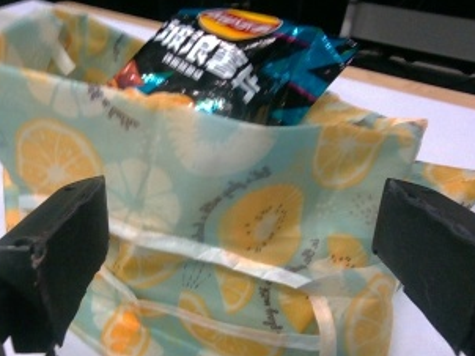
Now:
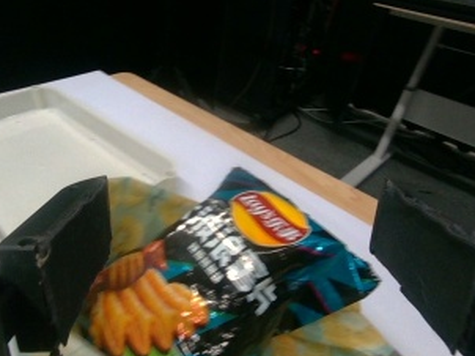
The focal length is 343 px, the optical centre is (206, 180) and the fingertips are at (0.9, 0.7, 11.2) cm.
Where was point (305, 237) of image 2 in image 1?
[279, 27]
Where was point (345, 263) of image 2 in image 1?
[322, 47]
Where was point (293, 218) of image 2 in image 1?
[263, 18]
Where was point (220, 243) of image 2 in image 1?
[194, 45]
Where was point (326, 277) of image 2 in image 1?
[306, 69]
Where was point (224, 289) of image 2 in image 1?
[206, 83]
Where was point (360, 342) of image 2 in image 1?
[348, 115]
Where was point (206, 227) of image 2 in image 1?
[177, 37]
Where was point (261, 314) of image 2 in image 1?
[248, 103]
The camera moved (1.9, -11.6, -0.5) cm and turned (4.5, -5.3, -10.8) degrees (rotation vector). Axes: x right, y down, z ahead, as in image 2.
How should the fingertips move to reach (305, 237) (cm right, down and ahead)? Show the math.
Same point in image 1: (279, 27)
Lens distortion: small
Without the rotation = (279, 27) rotated by (-4.5, 5.3, 10.8) degrees = (335, 74)
Parallax in y = 74 - 237 = -163 px
Pixels from centre = 74 - 180 = -106 px
Depth = (focal length × move down - pixels from centre × move ahead) / parallax = (343 × (-11.6) - (-106) × (-0.5)) / (-163) = (-3978.8 - 53) / (-163) = -4031.8 / (-163) = 24.7 cm
Right of the camera = (x - centre x) × depth / focal length = (305 - 206) × 24.7 / 343 = 7.1 cm
Down from the camera = (y - centre y) × depth / focal length = (237 - 180) × 24.7 / 343 = 4.1 cm
Offset = (right, down, depth) - fingertips = (7.1, 4.1, 24.7) - (0.9, 0.7, 11.2) = (6.2, 3.4, 13.5) cm
Between the fingers? no
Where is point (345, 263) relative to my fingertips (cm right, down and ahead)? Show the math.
Same point in image 1: (322, 47)
Lens distortion: small
Without the rotation = (322, 47) rotated by (-4.5, 5.3, 10.8) degrees = (376, 100)
Parallax in y = 100 - 263 = -163 px
Pixels from centre = 100 - 180 = -80 px
Depth = (focal length × move down - pixels from centre × move ahead) / parallax = (343 × (-11.6) - (-80) × (-0.5)) / (-163) = (-3978.8 - 40) / (-163) = -4018.8 / (-163) = 24.7 cm
Right of the camera = (x - centre x) × depth / focal length = (345 - 206) × 24.7 / 343 = 10.0 cm
Down from the camera = (y - centre y) × depth / focal length = (263 - 180) × 24.7 / 343 = 6.0 cm
Offset = (right, down, depth) - fingertips = (10.0, 6.0, 24.7) - (0.9, 0.7, 11.2) = (9.1, 5.3, 13.5) cm
Between the fingers? no
